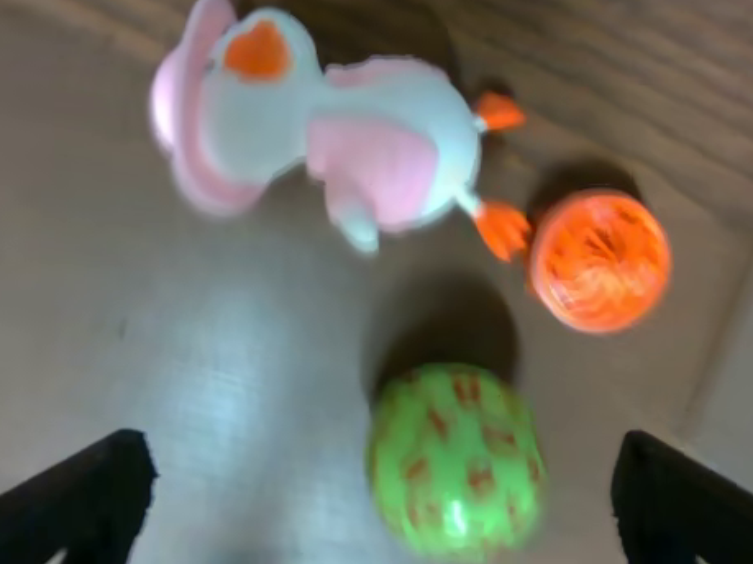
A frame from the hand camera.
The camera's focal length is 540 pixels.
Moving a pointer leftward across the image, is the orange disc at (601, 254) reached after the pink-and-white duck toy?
no
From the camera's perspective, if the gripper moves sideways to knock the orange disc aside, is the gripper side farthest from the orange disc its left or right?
left
